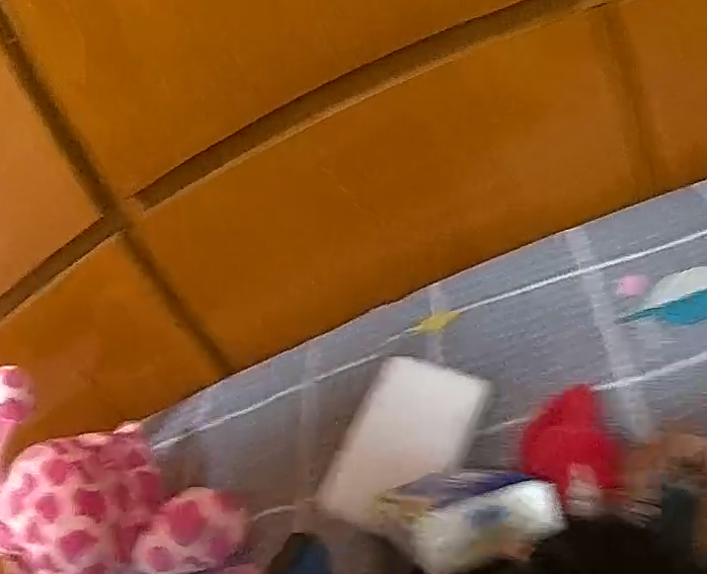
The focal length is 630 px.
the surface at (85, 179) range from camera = 46.9 centimeters
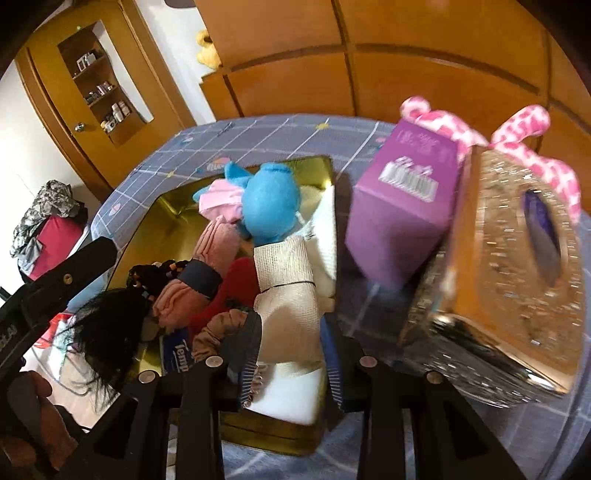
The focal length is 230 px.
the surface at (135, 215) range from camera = 42.4 centimeters
